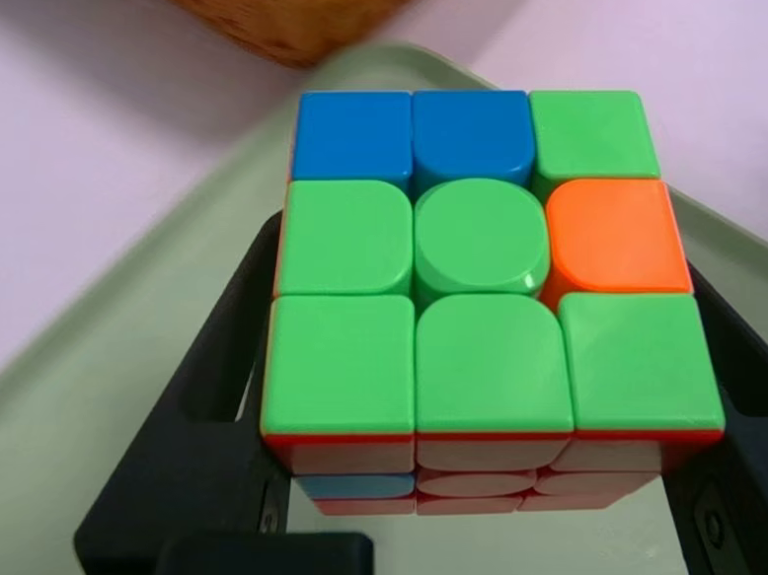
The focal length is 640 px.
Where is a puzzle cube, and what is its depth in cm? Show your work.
Pixel: (481, 235)
Opposite edges: (415, 247), (547, 231)
Apparent size = √((547 - 415)² + (247 - 231)²) = 133 px
Physical size ≈ 1.9 cm
Distance from the camera = focal length × physical size / apparent size = 640 × 1.9 / 133 = 9.1 cm
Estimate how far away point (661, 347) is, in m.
0.084
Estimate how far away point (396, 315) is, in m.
0.086
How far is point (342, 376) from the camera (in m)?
0.081
